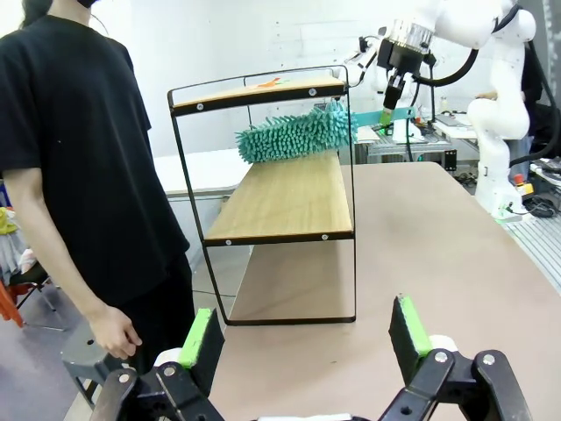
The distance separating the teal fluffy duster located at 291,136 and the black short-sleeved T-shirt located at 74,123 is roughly 18 inches.
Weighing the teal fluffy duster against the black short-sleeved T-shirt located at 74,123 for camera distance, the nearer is the black short-sleeved T-shirt.
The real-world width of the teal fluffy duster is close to 4 inches.
